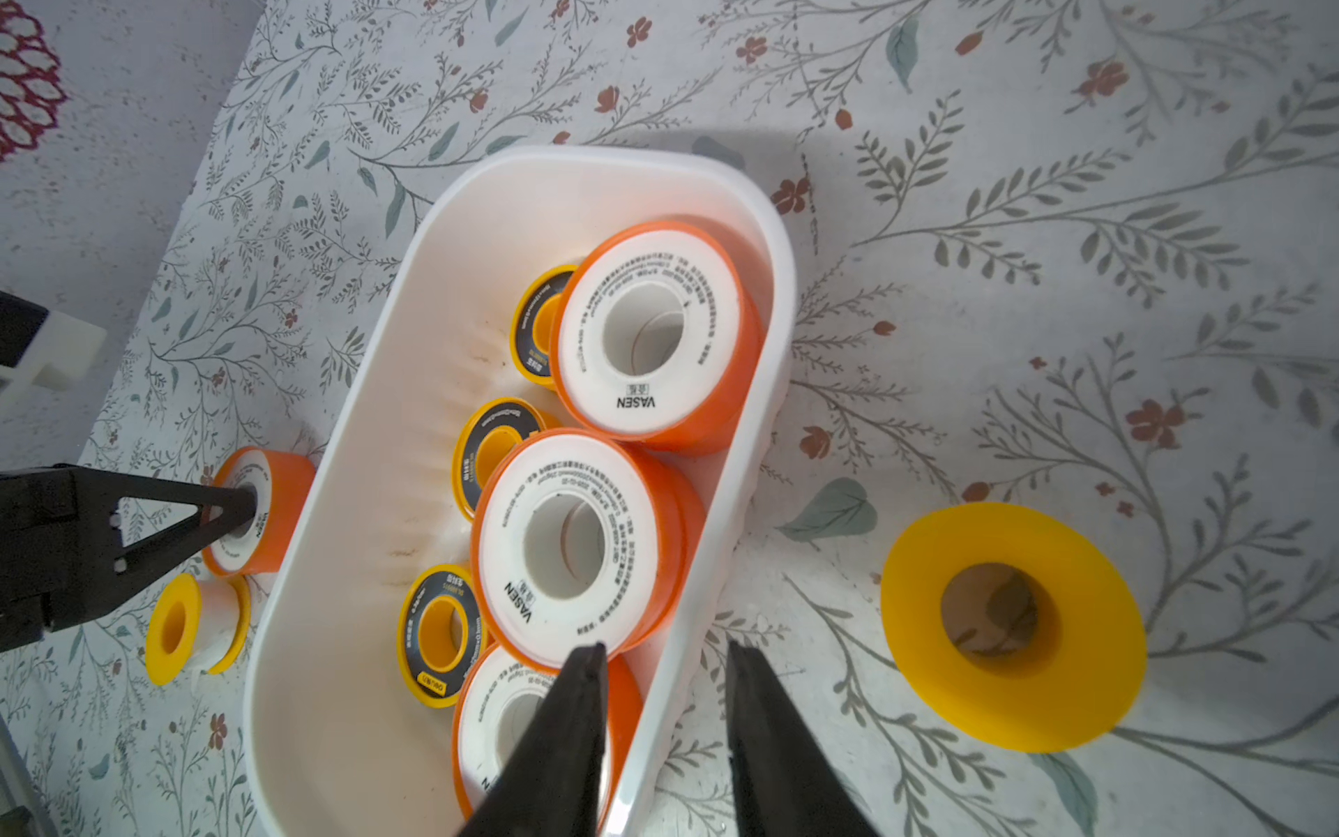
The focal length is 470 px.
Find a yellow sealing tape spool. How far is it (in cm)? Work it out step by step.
Location: (1039, 699)
Edges: (938, 713), (1085, 539)
Apparent span = √((1085 - 938)² + (713 - 539)²) = 228 px
Physical span ≈ 5.7 cm
Distance from the camera = focal length · physical span / apparent span = 470 · 5.7 / 228 = 11.8 cm
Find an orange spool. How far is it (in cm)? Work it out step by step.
Location: (657, 300)
Edges: (631, 442), (683, 223)
Apparent span = √((683 - 631)² + (442 - 223)²) = 225 px
Physical span ≈ 7.2 cm
Distance from the camera = focal length · physical span / apparent span = 470 · 7.2 / 225 = 15.0 cm
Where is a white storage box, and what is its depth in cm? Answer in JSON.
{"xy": [346, 748], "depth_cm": 18.7}
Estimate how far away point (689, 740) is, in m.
0.17
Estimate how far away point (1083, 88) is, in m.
0.17
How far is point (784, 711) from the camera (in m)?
0.07
